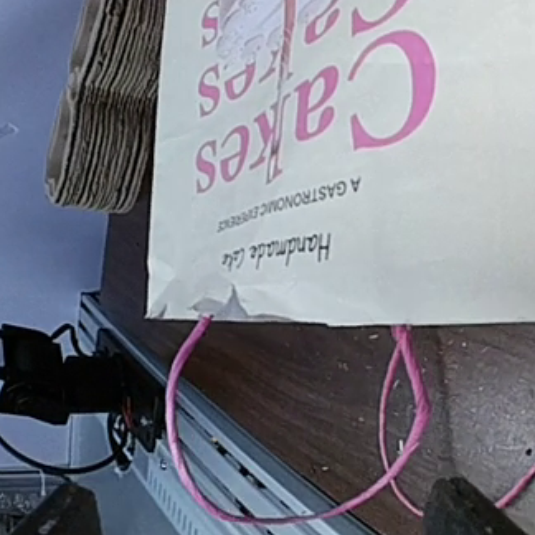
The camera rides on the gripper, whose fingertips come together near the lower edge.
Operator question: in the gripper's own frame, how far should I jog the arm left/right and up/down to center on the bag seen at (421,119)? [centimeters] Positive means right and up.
[+3.9, +5.6]
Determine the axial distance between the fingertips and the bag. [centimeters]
6.4
